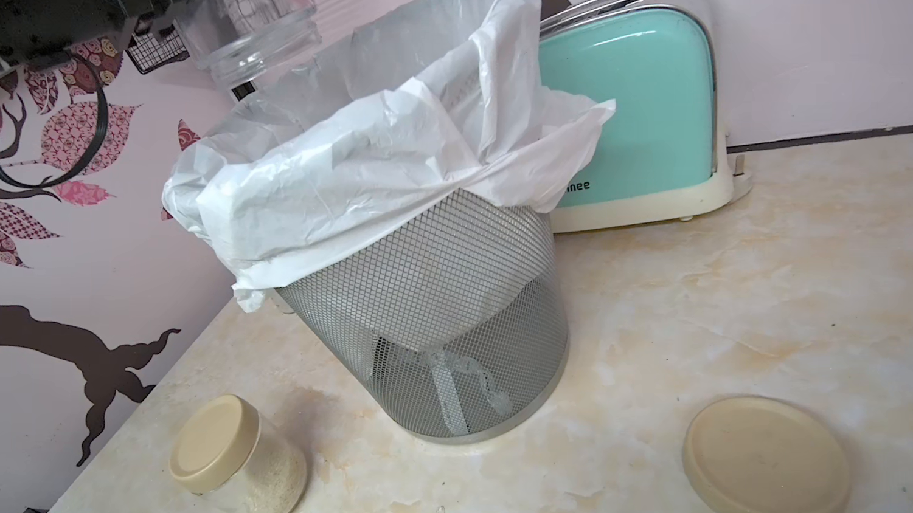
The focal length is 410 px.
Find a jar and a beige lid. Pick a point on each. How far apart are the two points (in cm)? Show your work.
Jar: pixel (236, 462), depth ≈ 35.9 cm
Beige lid: pixel (767, 470), depth ≈ 26.6 cm
Difference in the image plane ≈ 38.6 cm
Depth difference = 35.9 - 26.6 = 9.3 cm
Straight-line distance = √(difference in the image plane² + depth difference²) = √(38.6² + 9.3²) = 39.7 cm
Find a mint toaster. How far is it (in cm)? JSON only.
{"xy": [625, 47], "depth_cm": 35.7}
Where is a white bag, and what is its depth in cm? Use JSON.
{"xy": [418, 110], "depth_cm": 17.9}
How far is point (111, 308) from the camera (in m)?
0.699
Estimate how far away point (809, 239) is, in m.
0.372
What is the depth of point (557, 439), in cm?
35.5
